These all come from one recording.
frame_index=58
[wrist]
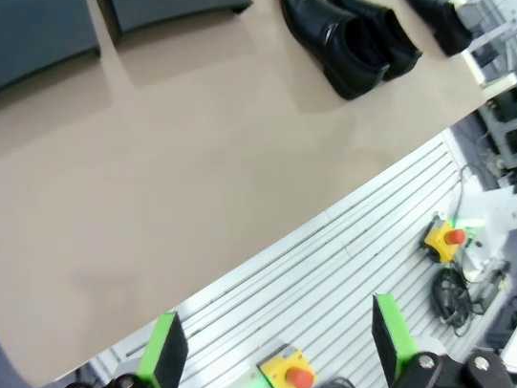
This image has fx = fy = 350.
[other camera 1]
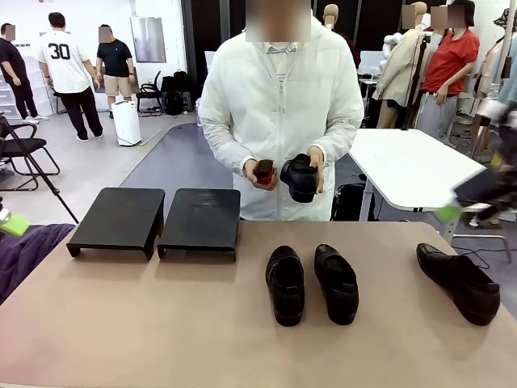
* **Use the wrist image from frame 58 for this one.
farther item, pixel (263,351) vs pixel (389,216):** Pixel (389,216).
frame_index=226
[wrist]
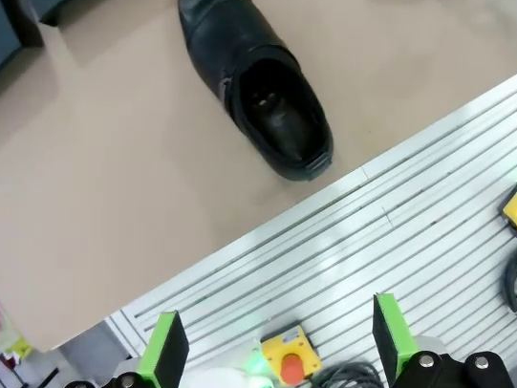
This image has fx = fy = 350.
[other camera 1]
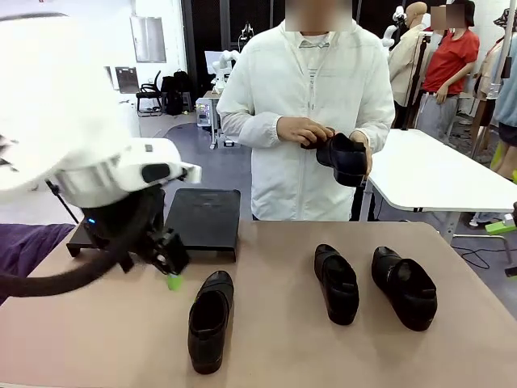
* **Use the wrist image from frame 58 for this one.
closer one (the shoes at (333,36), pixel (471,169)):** The shoes at (333,36).
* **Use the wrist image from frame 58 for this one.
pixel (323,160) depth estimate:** 22 in.
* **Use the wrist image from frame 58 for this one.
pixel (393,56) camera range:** 23 in.
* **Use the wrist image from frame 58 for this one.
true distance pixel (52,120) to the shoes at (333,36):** 18 in.
